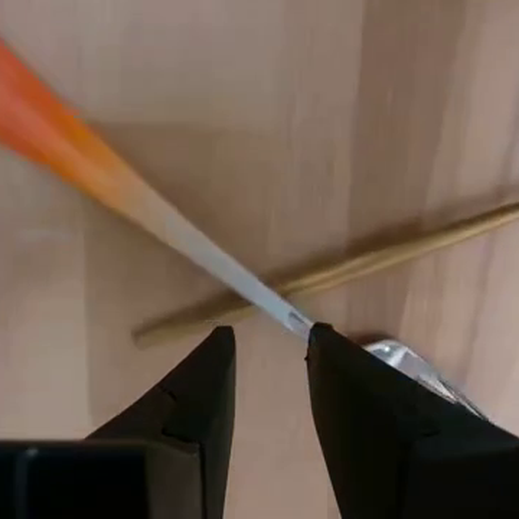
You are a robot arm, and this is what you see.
How big is the sideways gap from the hand to the gold fork at <451, 231>, and which way (cm)? Reply in plain English.
Answer:
The lateral move that lines the hand up with the gold fork at <451, 231> is 5 centimeters to the right.
How far does the hand have to reach forward to get level with the gold fork at <451, 231> (cm)? Reply in plain English.
Answer:
The axial distance from the jaws to the gold fork at <451, 231> is 3 centimeters.
distance gripper fingertips→the orange-handled fork at <48, 144> (cm)? Reply in plain English.
Answer:
Distance from the claw tips to the orange-handled fork at <48, 144> is estimated at 7 centimeters.
